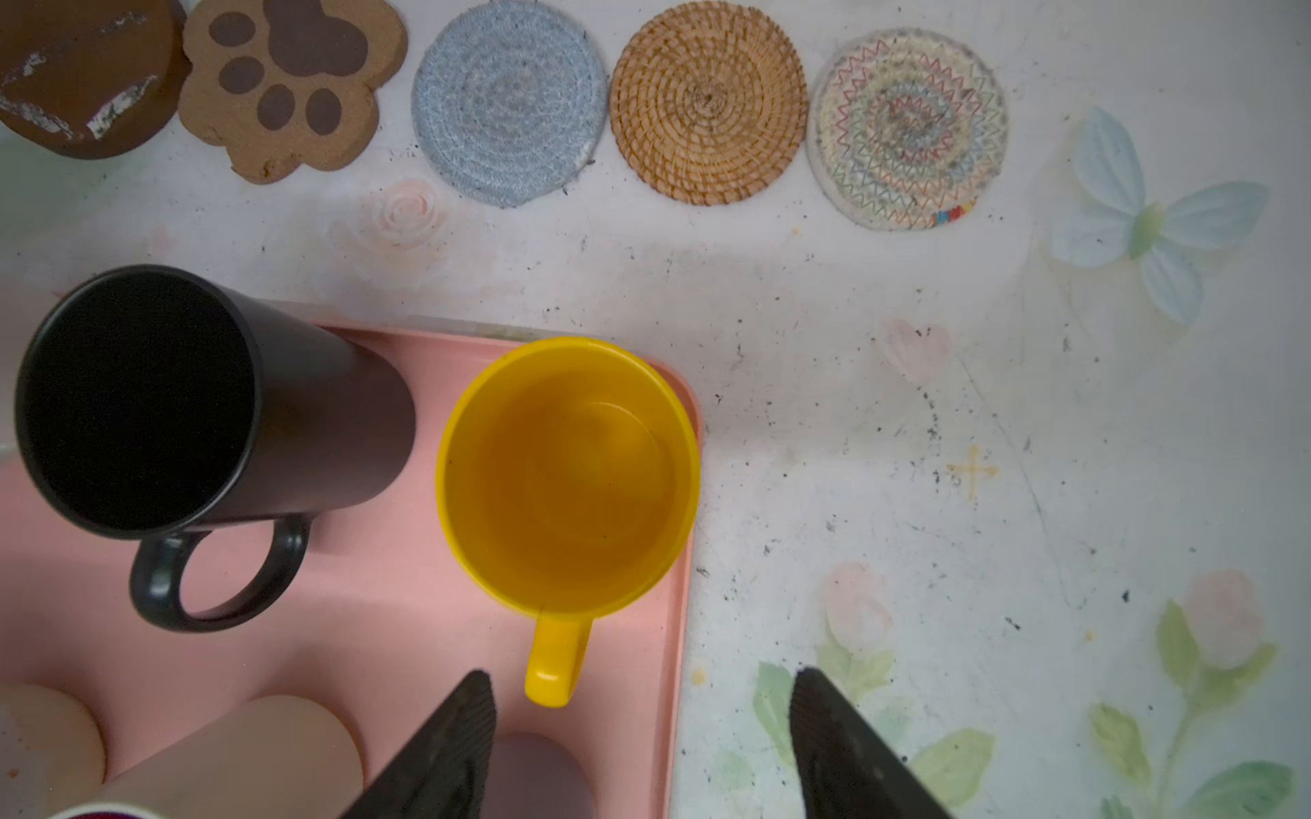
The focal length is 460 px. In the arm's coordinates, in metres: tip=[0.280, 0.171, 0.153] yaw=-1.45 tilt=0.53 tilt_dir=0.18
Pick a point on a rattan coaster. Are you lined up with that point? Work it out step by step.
Rattan coaster: pixel (707, 89)
Going straight down, the gripper lands at: (647, 557)
Offset right in the image ≈ 0.035 m
Offset up in the image ≈ 0.235 m
Image right, in the arm's axes = (cos(yaw), sin(yaw)) = (cos(-1.45), sin(-1.45)) = (0.121, -0.993)
Image up, in the arm's axes = (-sin(yaw), cos(yaw)) = (0.993, 0.121)
Move = offset right × image right + offset up × image up = 0.035 × (0.121, -0.993) + 0.235 × (0.993, 0.121) = (0.238, -0.006) m
New position = tip + move = (0.280, 0.171) + (0.238, -0.006) = (0.518, 0.165) m
Length of the move = √(0.238² + (-0.006)²) = 0.238 m
Lined up (within 0.02 m)? 0.238 ≥ 0.02, so no
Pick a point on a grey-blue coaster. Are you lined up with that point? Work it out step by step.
Grey-blue coaster: pixel (512, 89)
Going straight down, the gripper lands at: (647, 557)
Offset right in the image ≈ -0.072 m
Offset up in the image ≈ 0.234 m
Image right, in the arm's axes = (cos(yaw), sin(yaw)) = (cos(-1.45), sin(-1.45)) = (0.121, -0.993)
Image up, in the arm's axes = (-sin(yaw), cos(yaw)) = (0.993, 0.121)
Move = offset right × image right + offset up × image up = -0.072 × (0.121, -0.993) + 0.234 × (0.993, 0.121) = (0.224, 0.100) m
New position = tip + move = (0.280, 0.171) + (0.224, 0.100) = (0.504, 0.271) m
Length of the move = √(0.224² + 0.100²) = 0.245 m
Lined up (within 0.02 m)? 0.245 ≥ 0.02, so no
